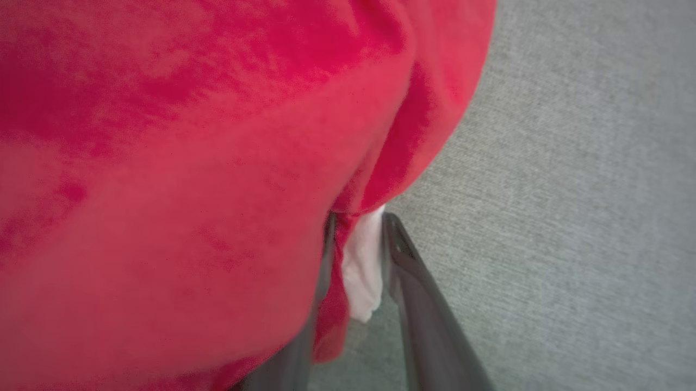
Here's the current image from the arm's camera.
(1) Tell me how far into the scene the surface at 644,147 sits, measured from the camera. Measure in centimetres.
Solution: 10.3
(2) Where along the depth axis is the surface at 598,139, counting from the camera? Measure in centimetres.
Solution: 10.1
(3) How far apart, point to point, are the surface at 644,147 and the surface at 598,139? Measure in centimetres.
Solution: 2.3
